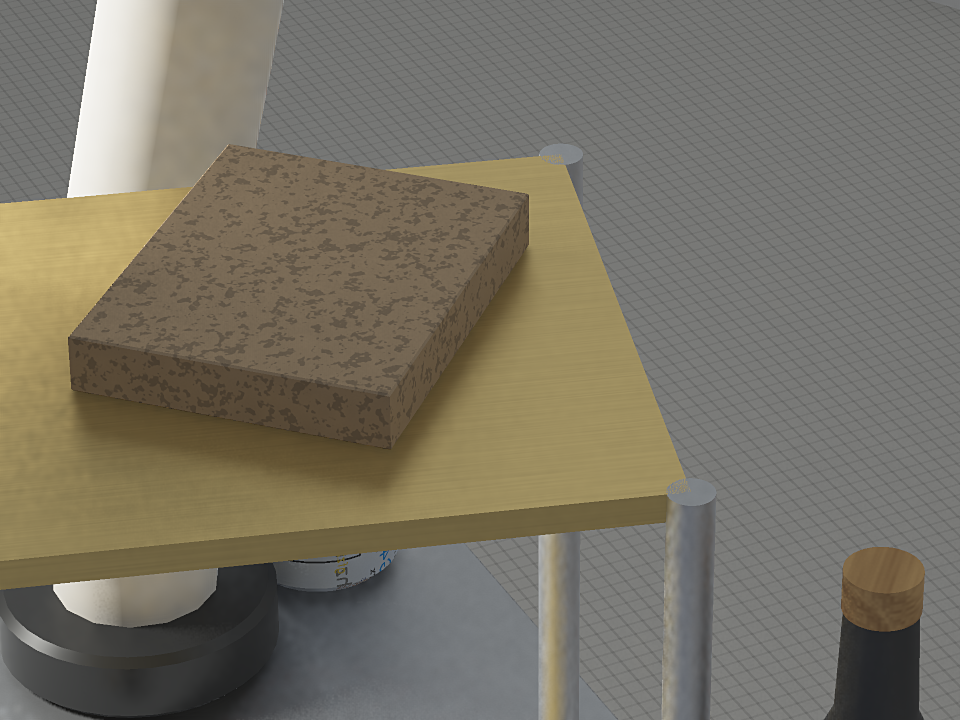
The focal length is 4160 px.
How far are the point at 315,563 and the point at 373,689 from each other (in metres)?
0.083

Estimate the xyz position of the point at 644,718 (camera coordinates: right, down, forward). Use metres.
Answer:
(0.136, 0.297, 3.445)

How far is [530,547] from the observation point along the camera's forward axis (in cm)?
365.9

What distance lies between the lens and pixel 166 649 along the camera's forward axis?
1937 millimetres

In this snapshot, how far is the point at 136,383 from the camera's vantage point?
156.3cm

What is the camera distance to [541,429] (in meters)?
1.551

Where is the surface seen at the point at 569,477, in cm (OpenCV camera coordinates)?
(3.3, 4.3, 152.3)

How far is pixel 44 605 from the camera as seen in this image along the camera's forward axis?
77.47 inches

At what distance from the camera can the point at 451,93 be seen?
438.1 centimetres

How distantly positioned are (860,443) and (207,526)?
2345 millimetres

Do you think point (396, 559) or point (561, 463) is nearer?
point (561, 463)

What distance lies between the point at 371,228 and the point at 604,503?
18.1 cm

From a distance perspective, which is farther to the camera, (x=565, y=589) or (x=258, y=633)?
(x=258, y=633)

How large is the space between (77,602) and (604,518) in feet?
1.655

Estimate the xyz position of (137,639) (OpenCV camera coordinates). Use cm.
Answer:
(-16.0, 13.1, 194.4)

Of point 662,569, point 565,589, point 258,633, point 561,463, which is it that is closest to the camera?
point 561,463

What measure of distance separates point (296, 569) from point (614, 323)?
0.448 meters

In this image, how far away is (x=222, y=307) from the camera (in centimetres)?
158.0

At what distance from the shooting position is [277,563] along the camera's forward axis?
2.027 metres

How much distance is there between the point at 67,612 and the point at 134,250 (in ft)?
1.128

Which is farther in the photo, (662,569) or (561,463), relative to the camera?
(662,569)

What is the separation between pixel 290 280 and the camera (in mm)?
1596

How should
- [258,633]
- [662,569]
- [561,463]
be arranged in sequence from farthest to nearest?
[662,569] → [258,633] → [561,463]
